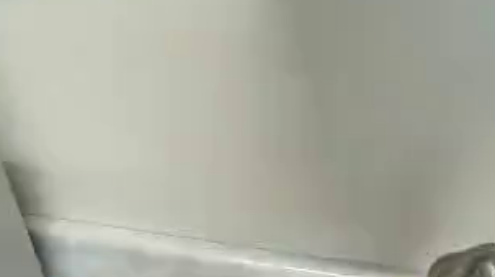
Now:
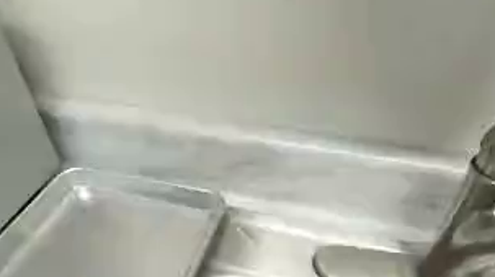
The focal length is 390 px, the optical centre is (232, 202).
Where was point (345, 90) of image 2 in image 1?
[311, 217]
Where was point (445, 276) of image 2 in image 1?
out of view
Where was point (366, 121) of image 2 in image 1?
[332, 243]
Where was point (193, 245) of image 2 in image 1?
out of view
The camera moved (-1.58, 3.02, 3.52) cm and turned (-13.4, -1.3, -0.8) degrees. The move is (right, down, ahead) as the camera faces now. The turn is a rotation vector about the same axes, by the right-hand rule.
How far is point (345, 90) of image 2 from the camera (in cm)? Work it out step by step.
Same point in image 1: (311, 217)
Lens distortion: small
Without the rotation = (311, 217) rotated by (13.4, 1.3, 0.8) degrees = (322, 126)
Shift in y = 126 − 90 = 36 px
Pixels from centre = 126 − 202 = -76 px
Depth = (focal length × move down − pixels from centre × move ahead) ÷ shift = (390 × 3.02 − (-76) × 3.52) ÷ 36 = (1177.8 − (-267.52)) ÷ 36 = 1445.32 ÷ 36 = 40.1 cm
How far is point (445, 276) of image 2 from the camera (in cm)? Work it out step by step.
Same point in image 1: out of view, so can't triangulate
Depth by eye ≈ 36.5 cm
